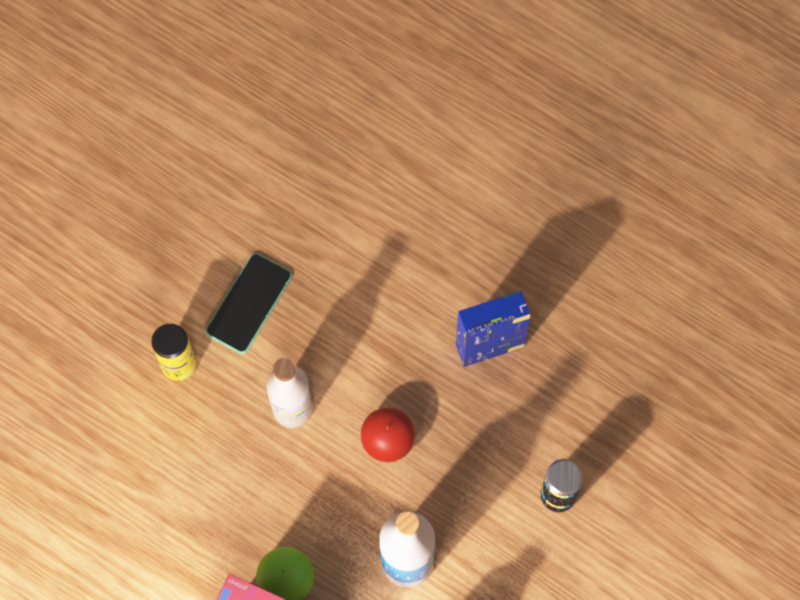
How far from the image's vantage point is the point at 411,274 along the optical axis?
3155 mm

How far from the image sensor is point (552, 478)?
115.23 inches

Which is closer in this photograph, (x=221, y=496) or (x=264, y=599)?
(x=264, y=599)

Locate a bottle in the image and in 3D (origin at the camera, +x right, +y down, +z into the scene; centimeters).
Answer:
(407, 549), at (1.0, 33.7, 280.8)

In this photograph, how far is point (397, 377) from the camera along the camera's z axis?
310.9 centimetres

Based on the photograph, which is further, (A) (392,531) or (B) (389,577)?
(B) (389,577)

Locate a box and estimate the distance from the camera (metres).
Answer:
(492, 328), 2.955 metres

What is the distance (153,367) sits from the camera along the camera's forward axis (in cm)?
311.5

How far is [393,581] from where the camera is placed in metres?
3.002

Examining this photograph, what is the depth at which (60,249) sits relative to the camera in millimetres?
3169

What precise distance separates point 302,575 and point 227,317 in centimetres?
42.2

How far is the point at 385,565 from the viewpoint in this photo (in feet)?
9.609

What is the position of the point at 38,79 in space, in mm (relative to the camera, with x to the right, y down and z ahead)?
(-565, -345, 3251)

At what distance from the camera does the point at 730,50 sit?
3260 millimetres

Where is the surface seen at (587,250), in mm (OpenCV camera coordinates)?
(285, -75, 3165)

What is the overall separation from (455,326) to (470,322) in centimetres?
18.6

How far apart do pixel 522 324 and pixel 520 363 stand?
139 mm

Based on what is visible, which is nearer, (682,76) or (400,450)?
(400,450)

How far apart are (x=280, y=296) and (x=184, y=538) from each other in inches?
15.44
